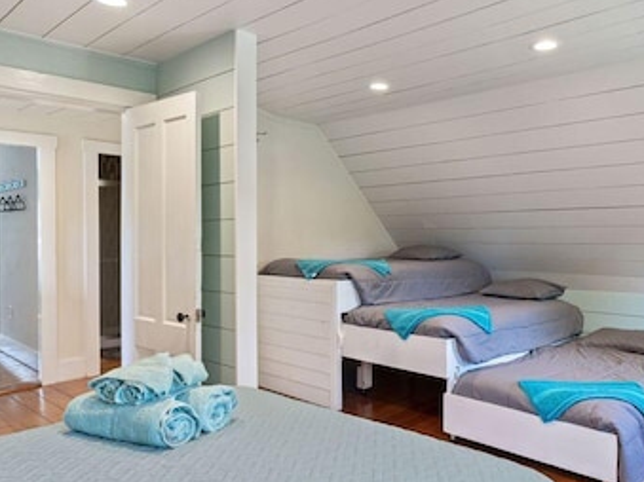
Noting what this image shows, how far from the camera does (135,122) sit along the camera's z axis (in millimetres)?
3080

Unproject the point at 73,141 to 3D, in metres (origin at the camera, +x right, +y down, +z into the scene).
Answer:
(-1.87, -0.78, 4.65)

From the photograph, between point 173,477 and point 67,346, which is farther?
point 67,346

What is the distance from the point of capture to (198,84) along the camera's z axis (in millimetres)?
2893

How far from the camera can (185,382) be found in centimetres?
166

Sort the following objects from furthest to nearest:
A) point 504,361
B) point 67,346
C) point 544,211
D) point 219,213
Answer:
point 67,346 → point 544,211 → point 504,361 → point 219,213

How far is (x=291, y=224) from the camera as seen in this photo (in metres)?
4.60

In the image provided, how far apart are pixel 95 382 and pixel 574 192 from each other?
323 cm

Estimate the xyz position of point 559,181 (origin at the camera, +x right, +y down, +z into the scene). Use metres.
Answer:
(1.70, -0.43, 3.61)

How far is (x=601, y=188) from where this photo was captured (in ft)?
11.3

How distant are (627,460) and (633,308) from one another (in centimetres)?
221

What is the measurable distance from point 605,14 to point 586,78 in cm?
79

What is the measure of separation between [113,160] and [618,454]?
4706 mm

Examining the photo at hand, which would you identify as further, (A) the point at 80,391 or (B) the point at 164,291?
(A) the point at 80,391

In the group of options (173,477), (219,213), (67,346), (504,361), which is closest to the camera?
(173,477)

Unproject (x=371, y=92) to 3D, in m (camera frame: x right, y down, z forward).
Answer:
(0.35, -0.99, 3.58)

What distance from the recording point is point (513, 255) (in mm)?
4630

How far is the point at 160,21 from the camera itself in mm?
2579

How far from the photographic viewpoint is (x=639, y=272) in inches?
154

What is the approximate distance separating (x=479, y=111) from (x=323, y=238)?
188cm

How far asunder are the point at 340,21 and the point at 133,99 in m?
1.28

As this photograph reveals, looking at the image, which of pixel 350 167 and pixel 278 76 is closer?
pixel 278 76

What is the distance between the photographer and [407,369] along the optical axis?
11.1 feet
